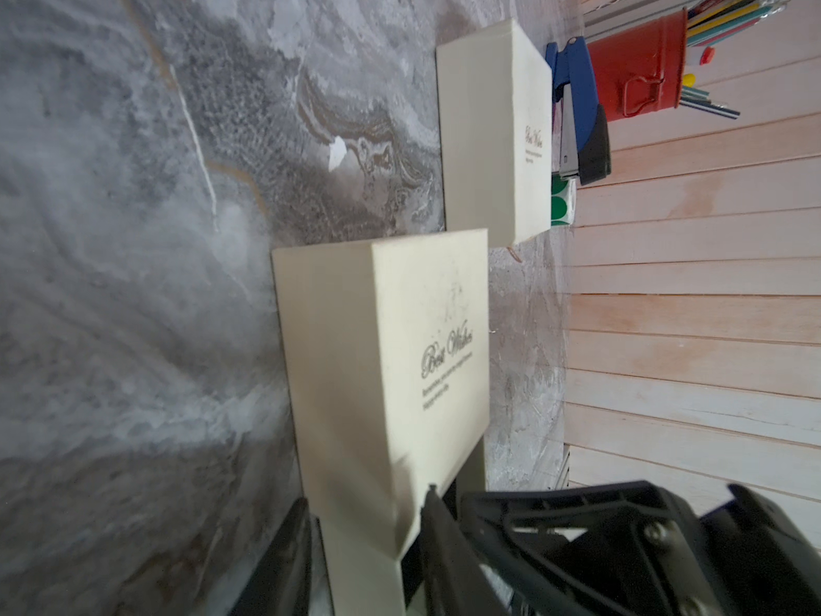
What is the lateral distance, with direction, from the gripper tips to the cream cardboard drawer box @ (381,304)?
right by 0.3 cm

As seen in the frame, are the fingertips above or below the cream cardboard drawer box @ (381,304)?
below

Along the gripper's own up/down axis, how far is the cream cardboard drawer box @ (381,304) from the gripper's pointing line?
up by 5.3 cm

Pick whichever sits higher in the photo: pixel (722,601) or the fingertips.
the fingertips

